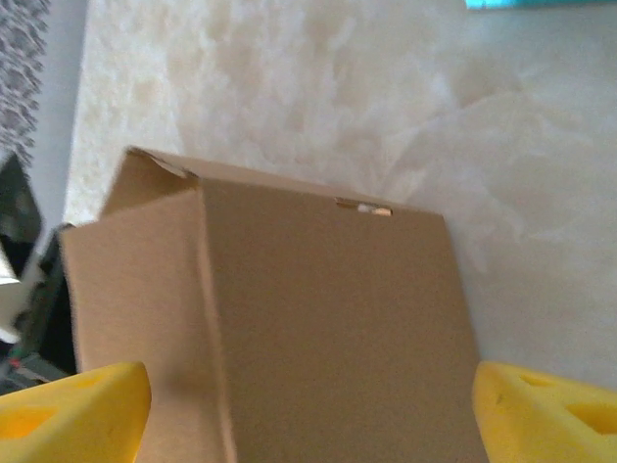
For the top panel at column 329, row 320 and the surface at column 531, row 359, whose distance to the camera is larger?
The surface at column 531, row 359, I'd say.

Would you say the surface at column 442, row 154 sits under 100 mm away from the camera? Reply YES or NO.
NO

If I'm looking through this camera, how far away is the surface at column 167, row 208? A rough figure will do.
Roughly 102 mm.

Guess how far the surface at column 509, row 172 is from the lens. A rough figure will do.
About 195 mm from the camera.

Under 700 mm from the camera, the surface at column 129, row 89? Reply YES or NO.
YES

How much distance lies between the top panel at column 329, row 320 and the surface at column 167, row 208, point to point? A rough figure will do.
That's roughly 59 mm.

